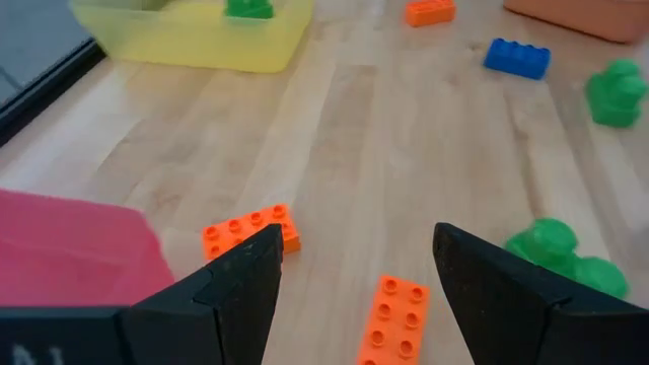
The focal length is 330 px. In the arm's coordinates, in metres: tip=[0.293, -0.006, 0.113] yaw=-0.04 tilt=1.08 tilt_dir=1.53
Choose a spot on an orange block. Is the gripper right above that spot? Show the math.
Orange block: pixel (390, 344)
Going straight down, the gripper lands at: (344, 349)
Gap right in the picture ~ 0.025 m
Gap up in the picture ~ -0.003 m
Picture right, in the arm's axes = (cos(yaw), sin(yaw)) = (cos(-0.04), sin(-0.04)) = (0.999, -0.040)
Picture up, in the arm's axes = (-sin(yaw), cos(yaw)) = (0.040, 0.999)
Move = gap right * picture right + gap up * picture up = 0.025 * (0.999, -0.040) + (-0.003) * (0.040, 0.999) = (0.025, -0.004) m
New position = tip + move = (0.293, -0.006) + (0.025, -0.004) = (0.318, -0.010) m
Length of the move = sqrt(0.025**2 + (-0.004)**2) = 0.025 m
Lined up (within 0.02 m)? 0.025 >= 0.02, so no
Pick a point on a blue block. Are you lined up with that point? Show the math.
Blue block: pixel (514, 59)
Going straight down, the gripper lands at: (344, 349)
Gap right in the picture ~ 0.195 m
Gap up in the picture ~ 0.285 m
Picture right, in the arm's axes = (cos(yaw), sin(yaw)) = (cos(-0.04), sin(-0.04)) = (0.999, -0.040)
Picture up, in the arm's axes = (-sin(yaw), cos(yaw)) = (0.040, 0.999)
Move = gap right * picture right + gap up * picture up = 0.195 * (0.999, -0.040) + 0.285 * (0.040, 0.999) = (0.206, 0.277) m
New position = tip + move = (0.293, -0.006) + (0.206, 0.277) = (0.499, 0.271) m
Length of the move = sqrt(0.206**2 + 0.277**2) = 0.345 m
Lined up (within 0.02 m)? 0.345 >= 0.02, so no
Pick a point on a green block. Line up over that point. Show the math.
Green block: pixel (616, 86)
Going straight down, the gripper lands at: (344, 349)
Gap right in the picture ~ 0.258 m
Gap up in the picture ~ 0.213 m
Picture right, in the arm's axes = (cos(yaw), sin(yaw)) = (cos(-0.04), sin(-0.04)) = (0.999, -0.040)
Picture up, in the arm's axes = (-sin(yaw), cos(yaw)) = (0.040, 0.999)
Move = gap right * picture right + gap up * picture up = 0.258 * (0.999, -0.040) + 0.213 * (0.040, 0.999) = (0.266, 0.202) m
New position = tip + move = (0.293, -0.006) + (0.266, 0.202) = (0.559, 0.196) m
Length of the move = sqrt(0.266**2 + 0.202**2) = 0.334 m
Lined up to begin with (within 0.02 m)? 0.334 >= 0.02, so no
